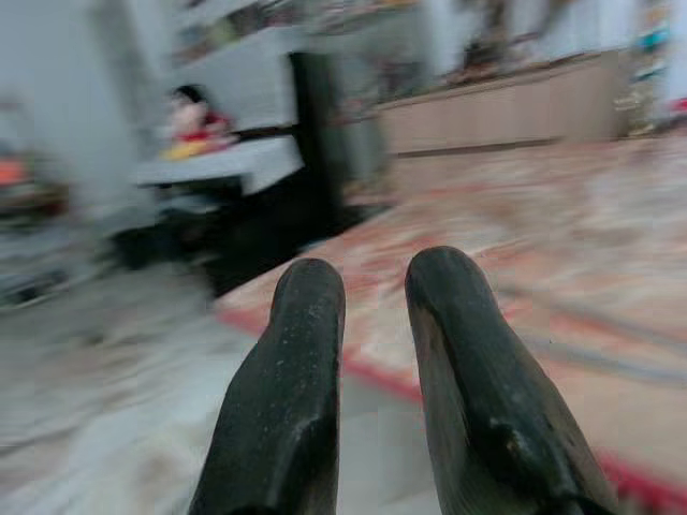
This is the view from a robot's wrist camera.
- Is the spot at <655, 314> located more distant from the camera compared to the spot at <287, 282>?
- yes
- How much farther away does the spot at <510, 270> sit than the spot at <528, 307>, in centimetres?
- 7.0 centimeters
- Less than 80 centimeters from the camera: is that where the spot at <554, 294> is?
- yes
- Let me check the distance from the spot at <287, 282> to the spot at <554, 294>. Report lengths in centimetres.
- 34.8 centimeters
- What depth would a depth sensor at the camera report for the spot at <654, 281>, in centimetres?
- 37.9 centimeters
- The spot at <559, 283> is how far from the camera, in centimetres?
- 39.9 centimeters
